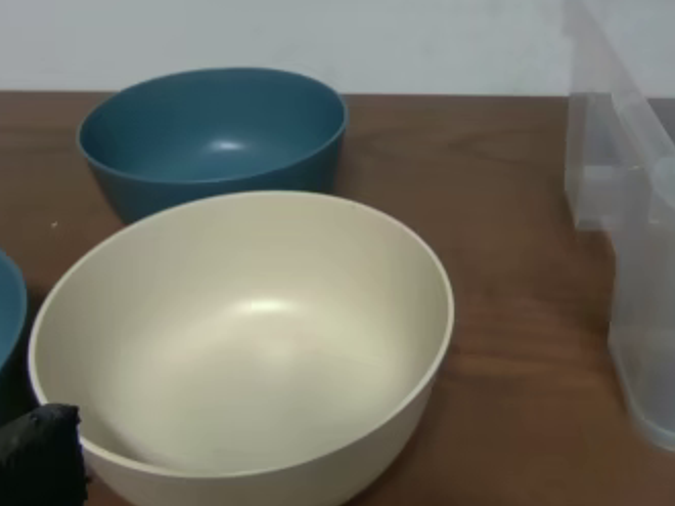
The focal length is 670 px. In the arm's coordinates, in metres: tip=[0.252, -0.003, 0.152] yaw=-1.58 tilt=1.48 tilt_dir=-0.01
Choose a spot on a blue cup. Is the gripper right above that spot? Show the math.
Blue cup: at (221, 130)
Going straight down, the gripper lands: below the picture
Error right in the picture ≈ -0.120 m
Error up in the picture ≈ 0.383 m
Picture right, in the arm's axes = (cos(yaw), sin(yaw)) = (cos(-1.58), sin(-1.58)) = (-0.009, -1.000)
Picture up, in the arm's axes = (-sin(yaw), cos(yaw)) = (1.000, -0.009)
Move = error right × picture right + error up × picture up = -0.120 × (-0.009, -1.000) + 0.383 × (1.000, -0.009) = (0.384, 0.117) m
Goal = tip + move = (0.252, -0.003) + (0.384, 0.117) = (0.636, 0.114) m
Length of the move = √(0.384² + 0.117²) = 0.401 m
Lined up (within 0.02 m)? 0.401 ≥ 0.02, so no
